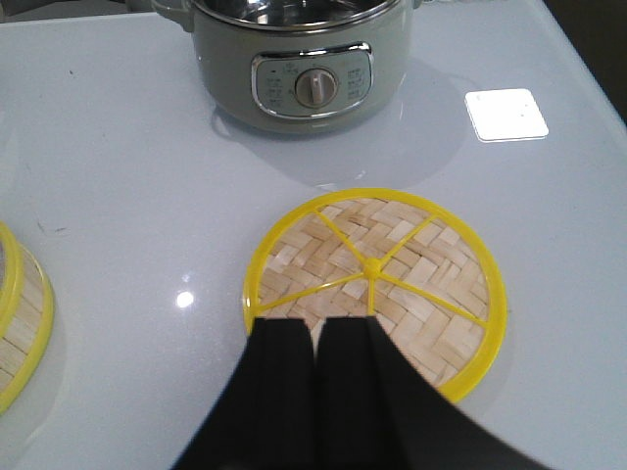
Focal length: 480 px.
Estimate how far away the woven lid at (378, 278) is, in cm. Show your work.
Real span ≈ 21.7 cm
Edge pixels: (264, 238), (505, 323)
Span in pixels = √((505 - 264)² + (323 - 238)²) = 256 px
Distance from the camera = focal length · real span / span in pixels = 480 · 21.7 / 256 = 40.7 cm
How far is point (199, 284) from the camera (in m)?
0.44
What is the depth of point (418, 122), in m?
0.56
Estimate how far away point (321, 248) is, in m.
0.42
